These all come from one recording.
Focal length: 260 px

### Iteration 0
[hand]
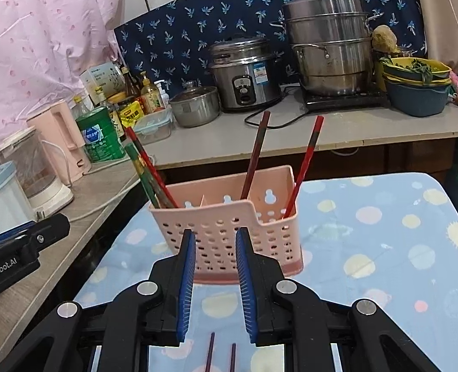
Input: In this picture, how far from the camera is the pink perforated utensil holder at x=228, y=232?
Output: 32.1 cm.
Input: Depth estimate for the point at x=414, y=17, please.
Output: 68.6 cm.
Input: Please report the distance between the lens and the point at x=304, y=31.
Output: 66.5 cm.
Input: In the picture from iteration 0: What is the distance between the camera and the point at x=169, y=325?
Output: 6.7 cm.

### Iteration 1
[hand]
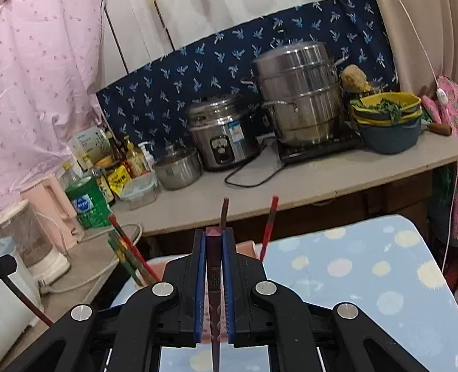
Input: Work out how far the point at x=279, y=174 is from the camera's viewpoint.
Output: 82.1 cm.
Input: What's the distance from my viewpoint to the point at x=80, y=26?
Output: 97.0 cm.
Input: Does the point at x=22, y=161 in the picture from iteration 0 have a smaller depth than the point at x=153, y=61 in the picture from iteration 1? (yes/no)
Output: Yes.
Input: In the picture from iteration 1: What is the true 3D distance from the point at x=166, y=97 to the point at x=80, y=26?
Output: 60.1 cm.
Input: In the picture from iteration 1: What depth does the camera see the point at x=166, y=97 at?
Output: 117.4 cm.
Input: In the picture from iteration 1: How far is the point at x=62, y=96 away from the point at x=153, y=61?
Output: 49.4 cm.
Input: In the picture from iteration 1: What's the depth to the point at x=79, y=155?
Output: 108.6 cm.
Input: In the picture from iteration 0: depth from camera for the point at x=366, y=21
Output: 60.4 cm.
